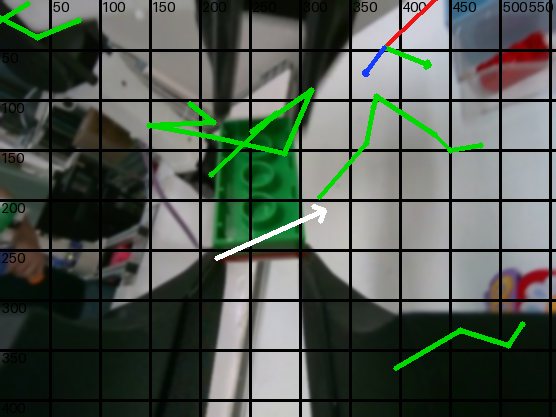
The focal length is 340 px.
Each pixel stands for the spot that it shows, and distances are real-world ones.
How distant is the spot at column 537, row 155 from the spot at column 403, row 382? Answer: Approximately 373 millimetres.
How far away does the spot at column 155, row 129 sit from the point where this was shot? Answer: It's 462 millimetres away.
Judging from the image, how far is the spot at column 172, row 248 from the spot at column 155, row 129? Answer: It comes to 416 millimetres.
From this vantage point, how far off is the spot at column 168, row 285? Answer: Around 97 millimetres.
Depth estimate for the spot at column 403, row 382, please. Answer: Depth: 38 millimetres.
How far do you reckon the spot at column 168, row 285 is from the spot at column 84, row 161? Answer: Roughly 3534 millimetres in a straight line.
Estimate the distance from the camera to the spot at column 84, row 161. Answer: Approximately 3120 millimetres.
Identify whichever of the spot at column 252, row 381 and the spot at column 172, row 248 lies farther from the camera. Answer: The spot at column 172, row 248 is further away.
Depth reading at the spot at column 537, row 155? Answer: Around 320 millimetres.
